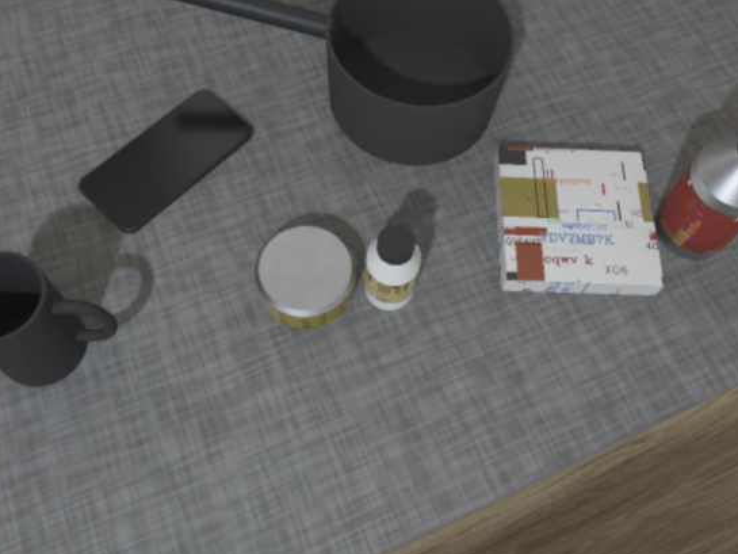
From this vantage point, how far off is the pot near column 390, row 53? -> 0.788 m
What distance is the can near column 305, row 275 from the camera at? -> 0.651 m
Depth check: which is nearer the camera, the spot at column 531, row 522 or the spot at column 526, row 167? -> the spot at column 526, row 167
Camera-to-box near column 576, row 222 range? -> 0.693 m
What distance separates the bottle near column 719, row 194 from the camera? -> 0.620 m
